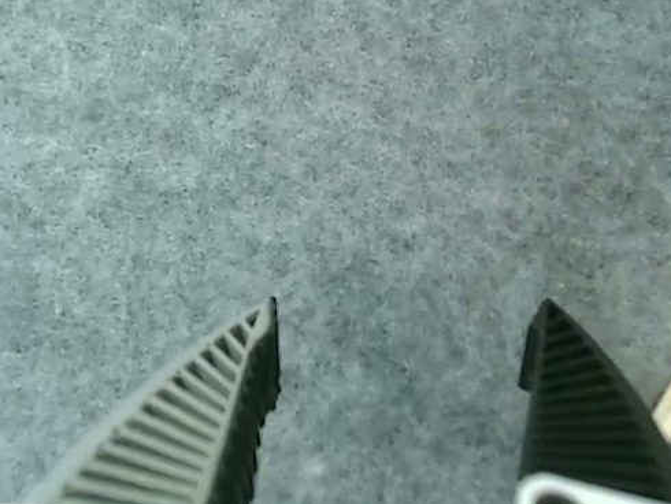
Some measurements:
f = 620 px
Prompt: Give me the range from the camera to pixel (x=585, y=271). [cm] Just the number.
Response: 18.5

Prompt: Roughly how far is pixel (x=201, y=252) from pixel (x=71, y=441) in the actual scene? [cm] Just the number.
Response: 6.1

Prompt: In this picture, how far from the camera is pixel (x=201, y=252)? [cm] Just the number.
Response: 18.4

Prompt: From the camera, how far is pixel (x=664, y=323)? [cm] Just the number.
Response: 18.2

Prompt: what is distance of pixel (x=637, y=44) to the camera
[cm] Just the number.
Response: 20.2

